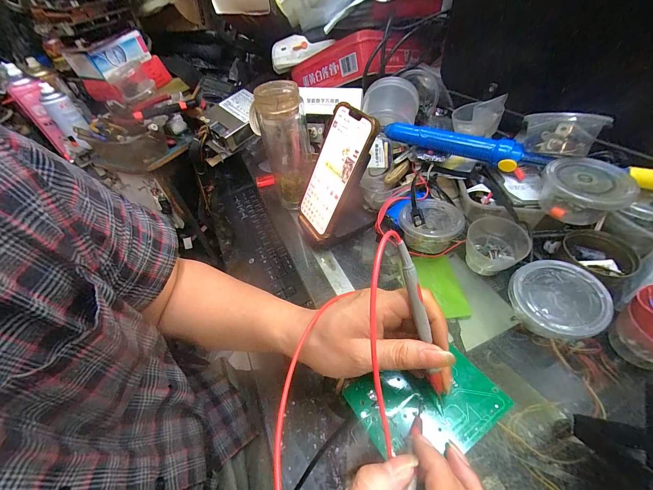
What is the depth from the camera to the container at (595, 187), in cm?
30.0
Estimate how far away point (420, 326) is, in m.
0.220
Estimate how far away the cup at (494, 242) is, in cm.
33.6
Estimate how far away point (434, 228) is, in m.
0.353
